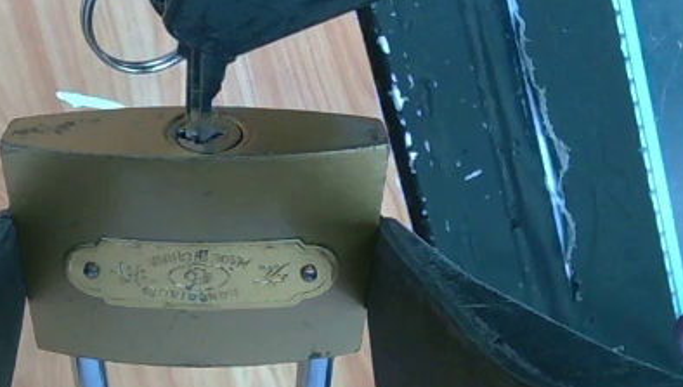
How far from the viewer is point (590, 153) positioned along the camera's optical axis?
1.204ft

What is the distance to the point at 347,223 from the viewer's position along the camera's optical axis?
134 mm

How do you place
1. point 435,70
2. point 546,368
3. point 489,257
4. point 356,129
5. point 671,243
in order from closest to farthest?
point 546,368 → point 356,129 → point 435,70 → point 489,257 → point 671,243

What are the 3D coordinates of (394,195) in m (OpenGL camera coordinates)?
(0.021, 0.000, -0.328)

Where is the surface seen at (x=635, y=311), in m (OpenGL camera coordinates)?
(0.137, -0.055, -0.392)

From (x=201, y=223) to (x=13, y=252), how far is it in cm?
3.3

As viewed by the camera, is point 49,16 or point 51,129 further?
point 49,16

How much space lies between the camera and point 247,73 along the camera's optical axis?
28.9 cm

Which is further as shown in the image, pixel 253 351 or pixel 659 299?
pixel 659 299

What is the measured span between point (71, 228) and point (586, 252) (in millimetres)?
294

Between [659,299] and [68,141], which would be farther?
[659,299]

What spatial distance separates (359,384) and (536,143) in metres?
0.132

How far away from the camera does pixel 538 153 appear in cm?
35.5

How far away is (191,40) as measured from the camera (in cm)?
11.2

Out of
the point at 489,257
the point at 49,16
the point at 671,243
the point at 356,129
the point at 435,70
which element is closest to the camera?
the point at 356,129

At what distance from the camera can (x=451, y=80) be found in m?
0.332

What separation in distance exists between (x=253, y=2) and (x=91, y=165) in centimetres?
3.9

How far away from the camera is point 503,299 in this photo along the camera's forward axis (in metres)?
0.110

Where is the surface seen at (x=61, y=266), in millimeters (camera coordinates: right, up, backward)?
(-51, -14, -132)

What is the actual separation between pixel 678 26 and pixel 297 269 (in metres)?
0.308

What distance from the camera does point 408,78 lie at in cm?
32.3

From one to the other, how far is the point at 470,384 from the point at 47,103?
210 millimetres

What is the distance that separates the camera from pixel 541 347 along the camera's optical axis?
0.301 feet
